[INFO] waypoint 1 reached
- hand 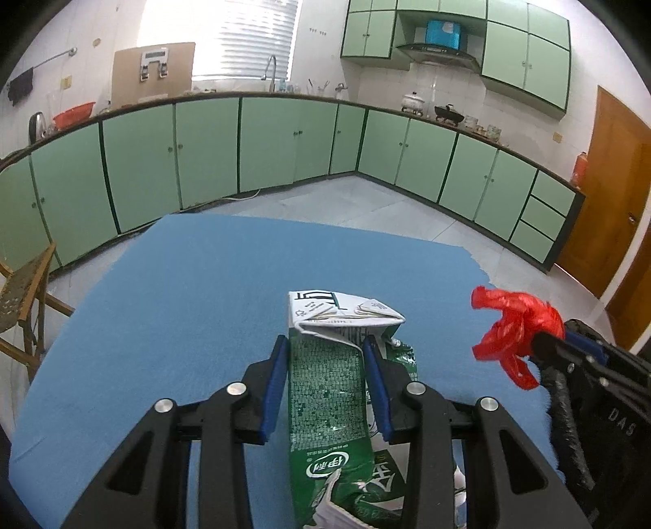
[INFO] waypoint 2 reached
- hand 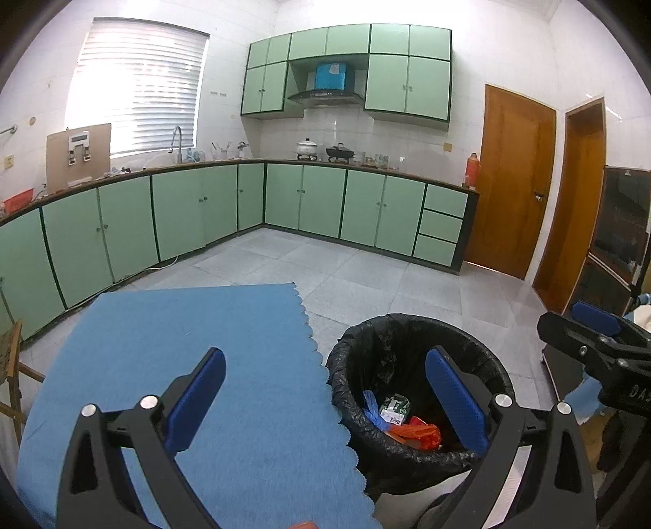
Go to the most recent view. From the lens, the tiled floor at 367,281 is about 169.4 cm away.
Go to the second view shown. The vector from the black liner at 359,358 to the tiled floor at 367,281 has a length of 128.2 cm.
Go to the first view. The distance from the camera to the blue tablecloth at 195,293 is 23.5 cm.
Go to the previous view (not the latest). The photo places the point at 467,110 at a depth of 162.0 cm.
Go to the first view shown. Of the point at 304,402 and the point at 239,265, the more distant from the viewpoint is the point at 239,265.
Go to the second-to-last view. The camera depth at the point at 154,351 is 17.4 cm.
